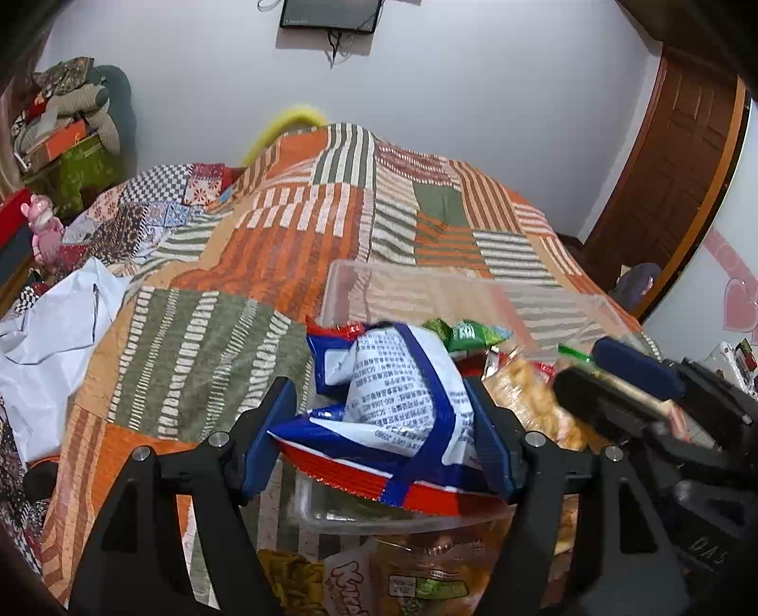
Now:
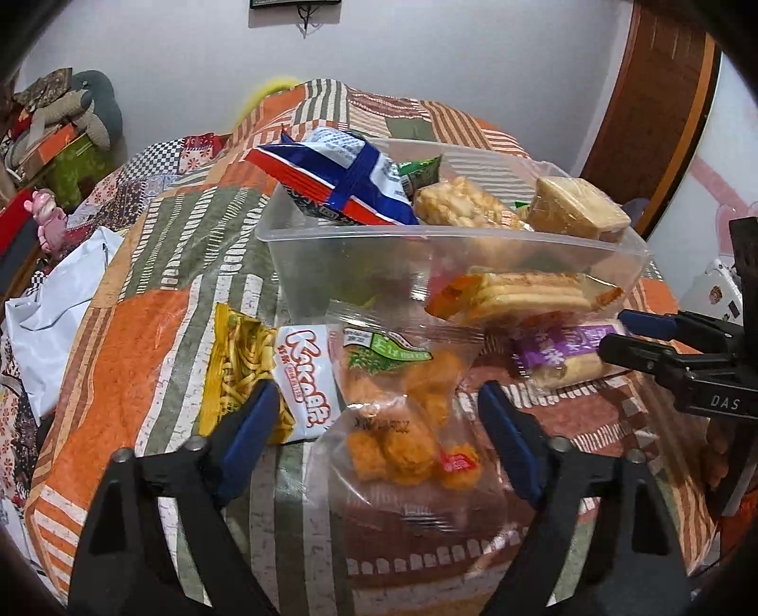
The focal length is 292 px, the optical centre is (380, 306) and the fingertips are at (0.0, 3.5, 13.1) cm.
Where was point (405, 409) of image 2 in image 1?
out of view
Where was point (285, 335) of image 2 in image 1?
[331, 569]
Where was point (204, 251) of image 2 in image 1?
[206, 399]
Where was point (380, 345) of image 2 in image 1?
[422, 589]
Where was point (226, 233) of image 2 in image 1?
[232, 379]
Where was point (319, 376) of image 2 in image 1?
[363, 599]
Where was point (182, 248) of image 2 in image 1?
[179, 384]
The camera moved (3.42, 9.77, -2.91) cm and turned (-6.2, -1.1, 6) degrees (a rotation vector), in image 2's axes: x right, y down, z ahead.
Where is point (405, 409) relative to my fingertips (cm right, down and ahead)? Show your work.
Match in image 1: out of view, so can't triangulate
Depth by eye ≈ 10.3 cm
Right of the camera ≈ 0.9 cm
Down from the camera ≈ 3.8 cm
Offset = (right, down, depth) − fingertips = (0.9, 3.8, 10.3) − (0.0, 3.5, 13.1) = (0.9, 0.3, -2.8) cm
Between the fingers? maybe
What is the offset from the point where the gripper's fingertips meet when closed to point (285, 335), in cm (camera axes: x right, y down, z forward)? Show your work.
Match in image 1: (331, 569)
Lens distortion: too large to triangulate
Depth by eye ≈ 13.3 cm
Right of the camera ≈ -4.5 cm
Down from the camera ≈ 1.4 cm
Offset = (right, down, depth) − fingertips = (-4.5, 1.4, 13.3) − (0.0, 3.5, 13.1) = (-4.5, -2.1, 0.2) cm
Between the fingers? no
